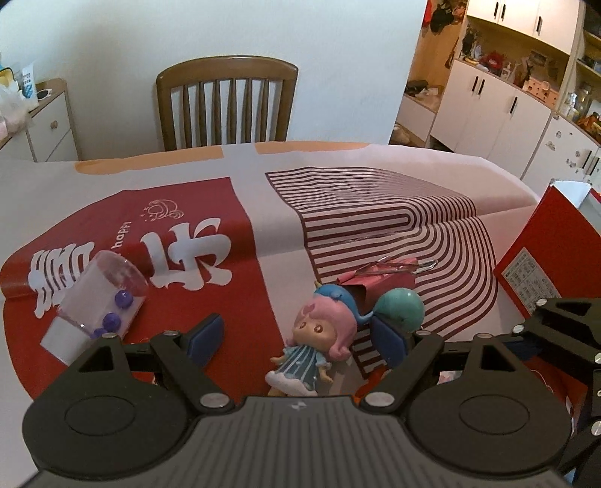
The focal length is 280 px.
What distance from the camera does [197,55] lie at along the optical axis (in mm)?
660

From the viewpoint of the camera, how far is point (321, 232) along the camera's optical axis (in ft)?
0.686

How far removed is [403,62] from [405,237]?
1055 millimetres

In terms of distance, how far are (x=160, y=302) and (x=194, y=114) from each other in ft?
2.675

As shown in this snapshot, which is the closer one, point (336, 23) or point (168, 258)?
point (168, 258)

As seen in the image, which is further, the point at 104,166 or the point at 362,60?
the point at 362,60

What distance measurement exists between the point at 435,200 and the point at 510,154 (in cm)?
196.5

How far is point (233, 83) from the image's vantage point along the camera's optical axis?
30.21 inches

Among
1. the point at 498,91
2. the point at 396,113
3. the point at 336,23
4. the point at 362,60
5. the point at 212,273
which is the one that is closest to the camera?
the point at 212,273

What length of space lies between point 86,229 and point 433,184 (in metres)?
0.368

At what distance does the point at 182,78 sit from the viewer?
0.645m

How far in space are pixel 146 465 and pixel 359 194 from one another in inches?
10.25

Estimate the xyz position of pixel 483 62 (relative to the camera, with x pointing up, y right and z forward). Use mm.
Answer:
(1599, 1584, 1594)

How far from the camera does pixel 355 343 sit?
0.159 m

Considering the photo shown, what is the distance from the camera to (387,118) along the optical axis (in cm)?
108.5

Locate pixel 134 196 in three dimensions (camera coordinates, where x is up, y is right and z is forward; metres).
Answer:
(0.049, -0.149, 0.223)

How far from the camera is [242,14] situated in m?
0.608

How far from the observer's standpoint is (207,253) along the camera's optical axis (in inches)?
7.18

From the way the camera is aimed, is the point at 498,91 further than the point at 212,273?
Yes

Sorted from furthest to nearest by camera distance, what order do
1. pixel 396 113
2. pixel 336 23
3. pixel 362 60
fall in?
pixel 396 113, pixel 362 60, pixel 336 23

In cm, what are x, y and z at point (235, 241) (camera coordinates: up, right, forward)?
(0.6, -4.2, 18.8)

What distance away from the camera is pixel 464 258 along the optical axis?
0.225 meters

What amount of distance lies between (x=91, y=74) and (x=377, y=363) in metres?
0.981
